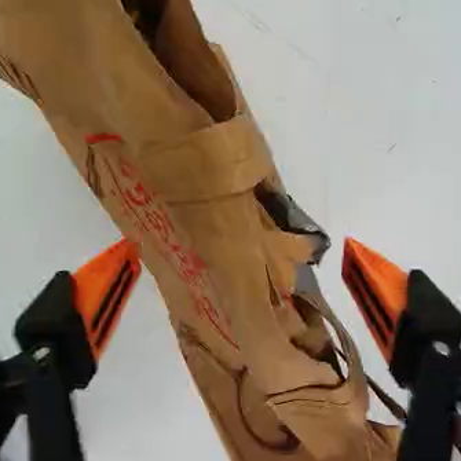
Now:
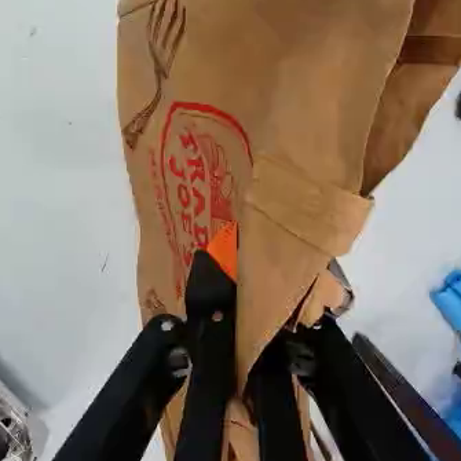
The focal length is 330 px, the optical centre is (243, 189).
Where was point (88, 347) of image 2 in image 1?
[84, 421]
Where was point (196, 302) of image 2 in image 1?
moved
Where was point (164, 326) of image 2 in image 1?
on the gripper
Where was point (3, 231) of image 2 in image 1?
out of view
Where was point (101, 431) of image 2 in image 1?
on the gripper
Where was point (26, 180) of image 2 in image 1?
out of view
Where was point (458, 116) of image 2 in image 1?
out of view
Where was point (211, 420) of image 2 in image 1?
on the gripper
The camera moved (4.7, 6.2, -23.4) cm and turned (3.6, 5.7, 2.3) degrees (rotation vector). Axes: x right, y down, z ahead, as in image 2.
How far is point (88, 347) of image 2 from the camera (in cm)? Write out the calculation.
Same point in image 1: (84, 421)
Lens distortion: small
Corrected for the turn = (84, 421) rotated by (-3.6, -5.7, -2.3) degrees = (43, 476)
Disparity in y = 476 − 347 = 129 px
Pixels from centre = 476 − 189 = 287 px
Depth = (focal length × move down − pixels from centre × move ahead) / disparity = (330 × 6.2 − 287 × (-23.4)) / 129 = (2046 − (-6715.8)) / 129 = 8761.8 / 129 = 67.9 cm
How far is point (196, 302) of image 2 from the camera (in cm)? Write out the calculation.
Same point in image 1: it moved, so can't triangulate
Estimated depth ≈ 12.7 cm
